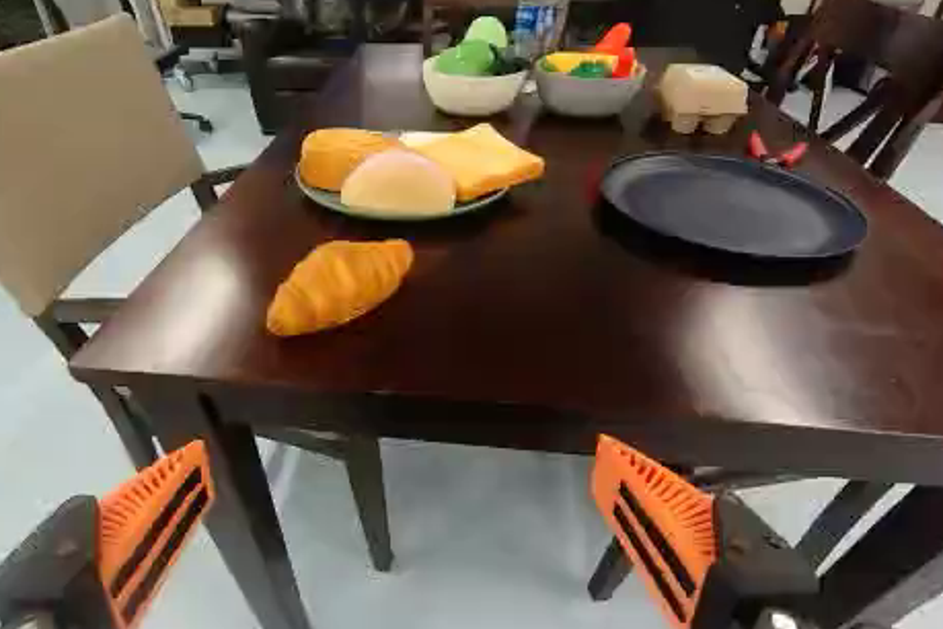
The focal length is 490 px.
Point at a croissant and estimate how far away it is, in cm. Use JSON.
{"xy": [337, 286], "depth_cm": 36.2}
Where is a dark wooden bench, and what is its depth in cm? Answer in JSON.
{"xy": [588, 325], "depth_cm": 37.8}
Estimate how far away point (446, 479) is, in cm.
108.5
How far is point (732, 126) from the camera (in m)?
0.726
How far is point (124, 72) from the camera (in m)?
0.727
